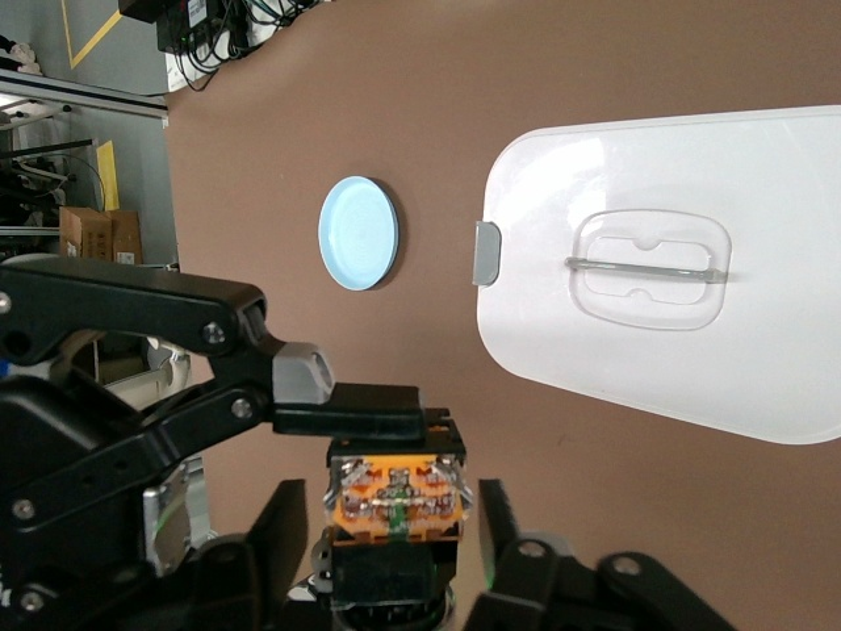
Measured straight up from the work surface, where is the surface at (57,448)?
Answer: 54.7 centimetres
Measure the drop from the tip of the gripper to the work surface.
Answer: 47.4 centimetres
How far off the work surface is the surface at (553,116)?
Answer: 0.0 centimetres
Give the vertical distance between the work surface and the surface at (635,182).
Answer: 15.0 centimetres
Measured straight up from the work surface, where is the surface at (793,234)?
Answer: 15.1 centimetres
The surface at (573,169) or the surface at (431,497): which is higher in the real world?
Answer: the surface at (431,497)
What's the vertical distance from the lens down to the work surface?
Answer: 58.5 centimetres
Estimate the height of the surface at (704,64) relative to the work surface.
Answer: 0.0 centimetres
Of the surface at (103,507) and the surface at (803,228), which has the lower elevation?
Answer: the surface at (803,228)
